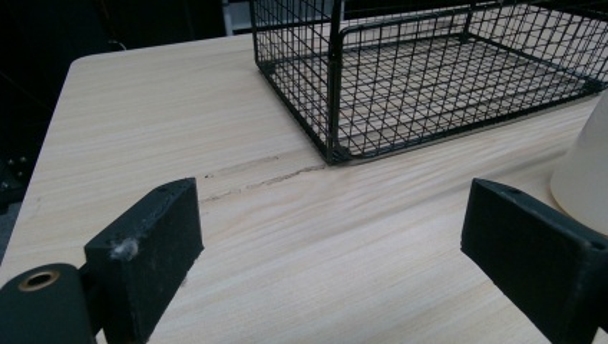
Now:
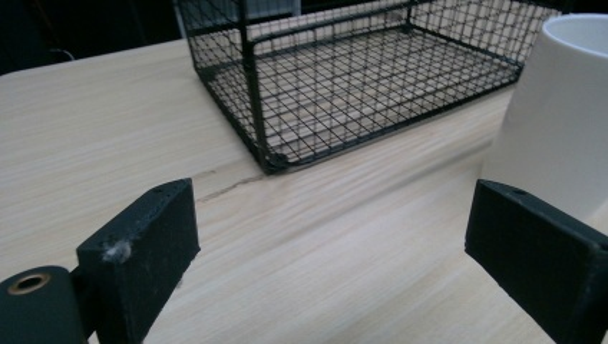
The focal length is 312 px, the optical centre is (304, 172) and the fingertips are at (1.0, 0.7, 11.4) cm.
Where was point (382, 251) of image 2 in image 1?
[447, 248]
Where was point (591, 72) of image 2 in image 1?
out of view
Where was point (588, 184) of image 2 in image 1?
out of view
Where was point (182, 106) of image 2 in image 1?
[245, 95]
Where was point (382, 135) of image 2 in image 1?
[443, 137]
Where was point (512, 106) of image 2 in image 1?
[591, 121]
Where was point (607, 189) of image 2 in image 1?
out of view
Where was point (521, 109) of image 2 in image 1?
[599, 125]
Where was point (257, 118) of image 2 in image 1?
[332, 107]
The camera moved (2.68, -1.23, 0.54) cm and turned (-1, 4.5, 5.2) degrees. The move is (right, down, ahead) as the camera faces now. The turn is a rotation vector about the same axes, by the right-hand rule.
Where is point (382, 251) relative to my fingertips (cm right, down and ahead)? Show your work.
In image 1: (447, 248)
Lens distortion: small
Without the rotation = (447, 248) rotated by (1, -4.5, -5.2) degrees = (424, 228)
Parallax in x = 424 − 382 = 42 px
Pixels from centre = 424 − 304 = 120 px
Depth = (focal length × move right − pixels from centre × move ahead) ÷ parallax = (312 × 2.68 − 120 × 0.54) ÷ 42 = (836.16 − 64.8) ÷ 42 = 771.36 ÷ 42 = 18.4 cm
Right of the camera = (x − centre x) × depth ÷ focal length = (382 − 304) × 18.4 ÷ 312 = 4.6 cm
Down from the camera = (y − centre y) × depth ÷ focal length = (251 − 172) × 18.4 ÷ 312 = 4.7 cm
Offset = (right, down, depth) − fingertips = (4.6, 4.7, 18.4) − (1.0, 0.7, 11.4) = (3.6, 4.0, 7.0) cm
Between the fingers? no
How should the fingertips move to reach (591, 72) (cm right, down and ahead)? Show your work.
In image 1: out of view, so can't triangulate
Depth by eye ≈ 13.2 cm
Right of the camera ≈ 12.3 cm
Down from the camera ≈ -4.3 cm
Offset = (right, down, depth) − fingertips = (12.3, -4.3, 13.2) − (1.0, 0.7, 11.4) = (11.3, -5.0, 1.8) cm
Between the fingers? no
